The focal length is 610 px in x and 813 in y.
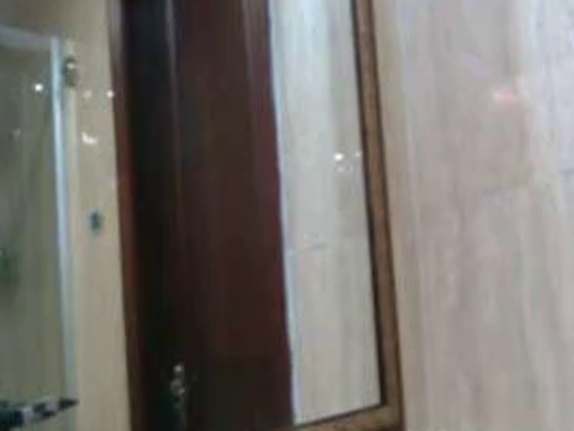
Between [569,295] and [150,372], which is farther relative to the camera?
[150,372]

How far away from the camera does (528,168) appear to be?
2.932 feet

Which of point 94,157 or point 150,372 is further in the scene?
point 94,157

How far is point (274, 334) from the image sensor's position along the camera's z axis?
1.302m

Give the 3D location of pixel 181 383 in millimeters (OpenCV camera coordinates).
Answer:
(-308, 370, 1780)

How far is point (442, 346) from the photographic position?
994mm

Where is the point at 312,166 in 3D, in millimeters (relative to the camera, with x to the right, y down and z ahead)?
(51, -72, 1248)

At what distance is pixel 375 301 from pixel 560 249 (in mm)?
273

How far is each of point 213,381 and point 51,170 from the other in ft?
3.039

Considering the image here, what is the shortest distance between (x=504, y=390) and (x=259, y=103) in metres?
0.714

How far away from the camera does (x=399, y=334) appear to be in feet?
3.239

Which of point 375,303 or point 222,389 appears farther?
point 222,389

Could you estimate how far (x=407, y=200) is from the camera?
3.435 feet

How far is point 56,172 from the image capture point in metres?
2.158

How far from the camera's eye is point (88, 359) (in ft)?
6.644

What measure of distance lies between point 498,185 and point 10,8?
2.107 metres

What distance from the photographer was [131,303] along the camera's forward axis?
1.797m

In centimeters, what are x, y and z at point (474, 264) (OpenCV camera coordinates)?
(29.7, 5.8, 95.5)

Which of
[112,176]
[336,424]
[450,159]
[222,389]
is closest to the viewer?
[336,424]

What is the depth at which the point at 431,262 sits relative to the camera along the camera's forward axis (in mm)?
1018

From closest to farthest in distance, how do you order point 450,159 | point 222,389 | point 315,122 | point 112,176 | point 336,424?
point 336,424
point 450,159
point 315,122
point 222,389
point 112,176

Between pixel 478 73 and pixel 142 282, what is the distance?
1167 millimetres

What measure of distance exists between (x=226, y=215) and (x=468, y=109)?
2.658 ft
